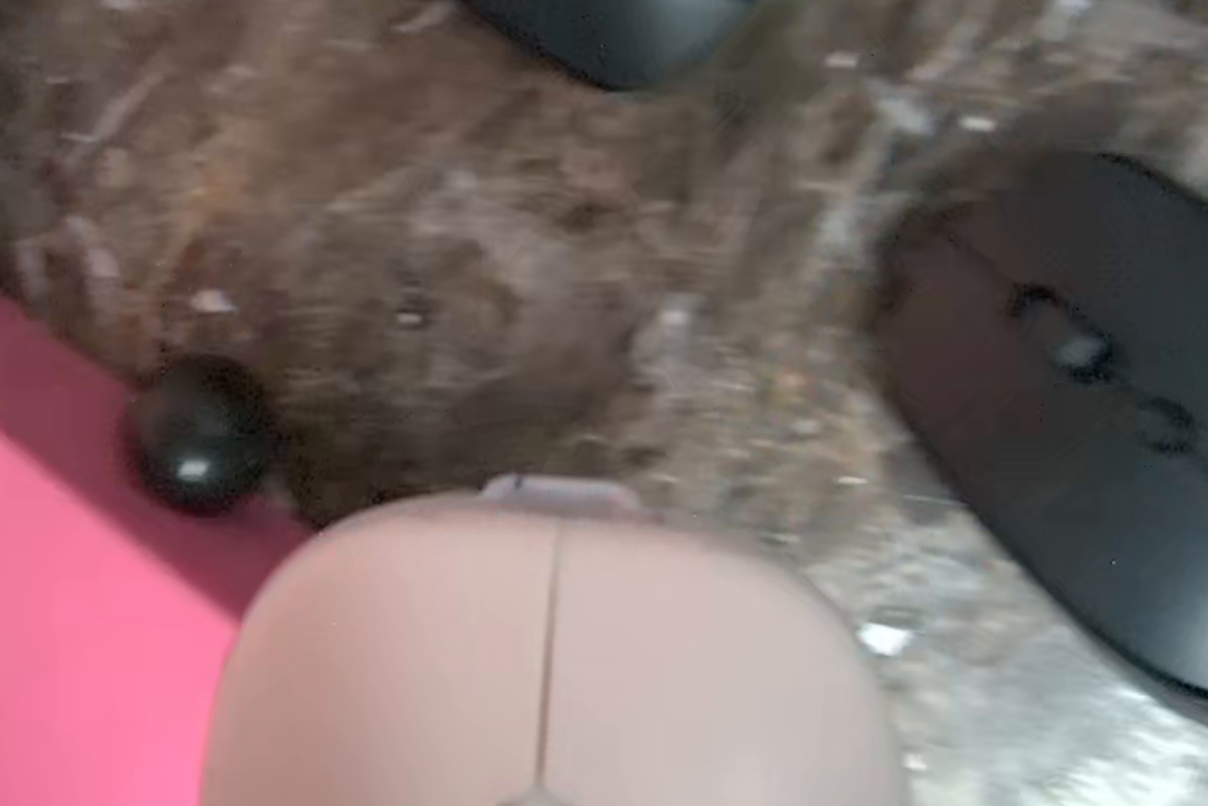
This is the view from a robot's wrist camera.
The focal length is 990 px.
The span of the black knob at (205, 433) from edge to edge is 1 in.
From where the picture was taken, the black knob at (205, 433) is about 8 in away.
